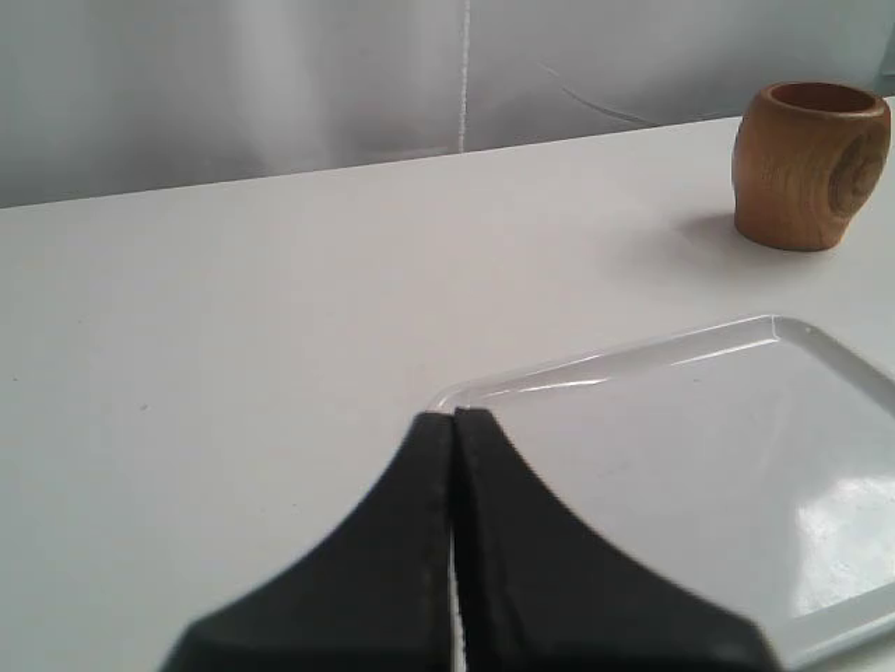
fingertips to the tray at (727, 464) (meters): 0.25
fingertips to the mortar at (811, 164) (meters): 0.42
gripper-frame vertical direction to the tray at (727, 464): down
